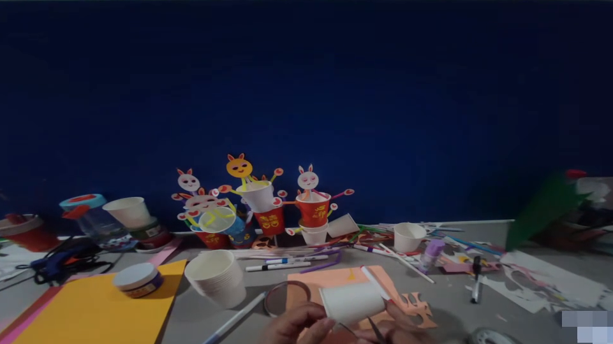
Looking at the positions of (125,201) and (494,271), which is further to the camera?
(125,201)

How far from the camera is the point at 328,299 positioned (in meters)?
0.23

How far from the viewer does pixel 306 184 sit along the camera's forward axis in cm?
44.2

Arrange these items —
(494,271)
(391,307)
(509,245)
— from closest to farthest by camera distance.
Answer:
(391,307)
(494,271)
(509,245)

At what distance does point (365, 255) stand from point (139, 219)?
1.758ft

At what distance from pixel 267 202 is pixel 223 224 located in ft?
0.37

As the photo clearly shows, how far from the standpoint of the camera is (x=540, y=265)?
0.35m

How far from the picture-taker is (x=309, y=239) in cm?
45.9

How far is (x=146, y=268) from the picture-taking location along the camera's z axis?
1.266ft

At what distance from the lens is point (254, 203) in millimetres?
435

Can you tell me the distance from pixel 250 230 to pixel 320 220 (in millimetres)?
179

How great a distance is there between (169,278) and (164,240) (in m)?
0.15

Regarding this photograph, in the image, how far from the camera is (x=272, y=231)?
48.4 cm

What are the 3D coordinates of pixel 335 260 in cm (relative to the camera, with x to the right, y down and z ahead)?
(6.6, 26.8, 42.7)

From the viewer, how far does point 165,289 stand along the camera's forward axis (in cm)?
39.1

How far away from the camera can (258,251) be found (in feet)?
1.53

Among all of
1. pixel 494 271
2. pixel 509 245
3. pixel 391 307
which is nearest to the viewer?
pixel 391 307

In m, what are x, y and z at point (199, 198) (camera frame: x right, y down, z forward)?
(-0.183, 0.062, 0.366)

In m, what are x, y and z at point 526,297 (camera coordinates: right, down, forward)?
(0.395, 0.297, 0.290)

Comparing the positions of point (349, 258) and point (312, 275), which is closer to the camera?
point (312, 275)

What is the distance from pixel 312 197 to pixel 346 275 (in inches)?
8.95

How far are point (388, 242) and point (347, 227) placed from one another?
12.3 centimetres
